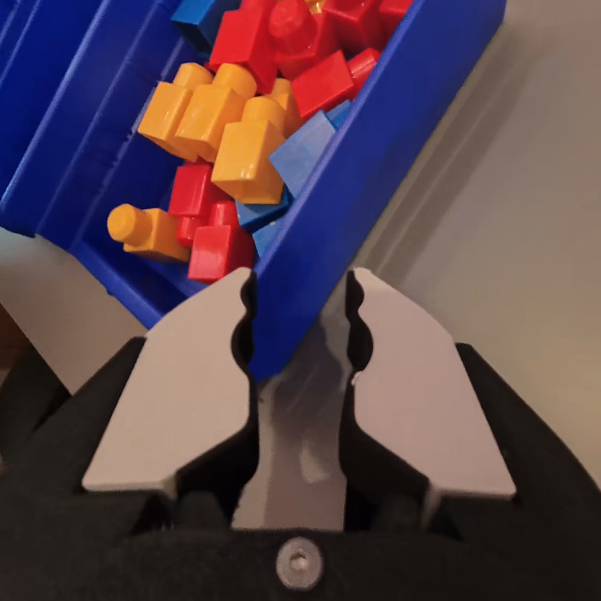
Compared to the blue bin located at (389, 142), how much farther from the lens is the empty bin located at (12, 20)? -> 23 centimetres.
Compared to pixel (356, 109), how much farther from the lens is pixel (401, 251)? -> 9 centimetres.
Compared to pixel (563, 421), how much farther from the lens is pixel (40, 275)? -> 22 centimetres.
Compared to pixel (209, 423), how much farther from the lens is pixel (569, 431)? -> 11 centimetres.
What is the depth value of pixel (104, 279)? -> 28 centimetres.
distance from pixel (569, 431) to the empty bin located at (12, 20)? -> 63 centimetres.
